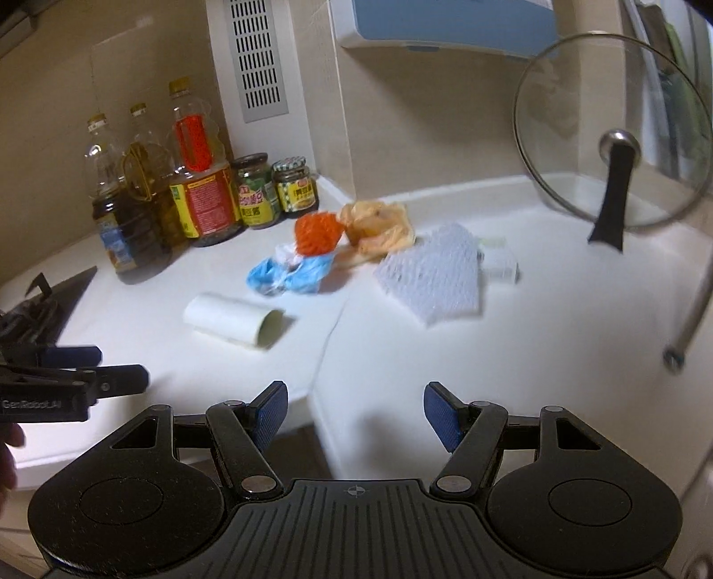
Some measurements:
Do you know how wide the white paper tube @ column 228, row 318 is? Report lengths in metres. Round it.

0.04

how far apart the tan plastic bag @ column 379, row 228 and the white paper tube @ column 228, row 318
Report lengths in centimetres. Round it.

19

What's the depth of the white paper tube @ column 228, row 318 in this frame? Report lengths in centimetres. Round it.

31

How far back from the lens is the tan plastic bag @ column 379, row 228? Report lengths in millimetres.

362

